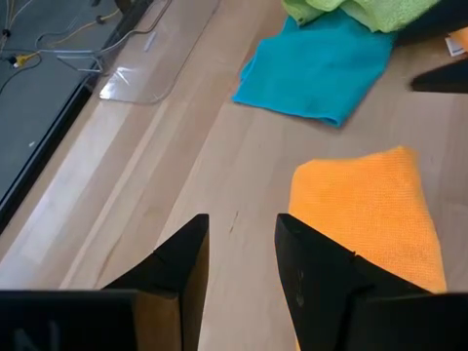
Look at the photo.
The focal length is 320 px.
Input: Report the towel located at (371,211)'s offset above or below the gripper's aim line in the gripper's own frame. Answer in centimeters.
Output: 5.5 centimeters down
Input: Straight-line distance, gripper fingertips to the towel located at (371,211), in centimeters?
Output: 18.4 centimeters
